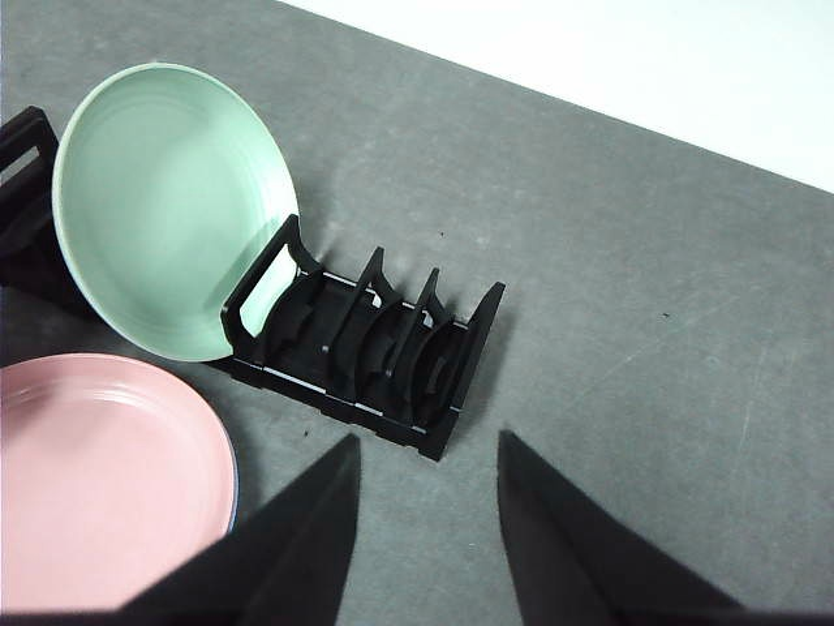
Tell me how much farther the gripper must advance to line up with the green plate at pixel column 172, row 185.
32.2 cm.
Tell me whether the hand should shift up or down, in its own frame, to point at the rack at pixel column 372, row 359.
Down.
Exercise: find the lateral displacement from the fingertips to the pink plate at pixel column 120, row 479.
Left by 20.1 cm.
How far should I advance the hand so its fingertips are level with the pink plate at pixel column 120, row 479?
21.7 cm.
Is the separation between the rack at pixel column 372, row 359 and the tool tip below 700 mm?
Yes.
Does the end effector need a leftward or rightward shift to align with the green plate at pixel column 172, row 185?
Left.
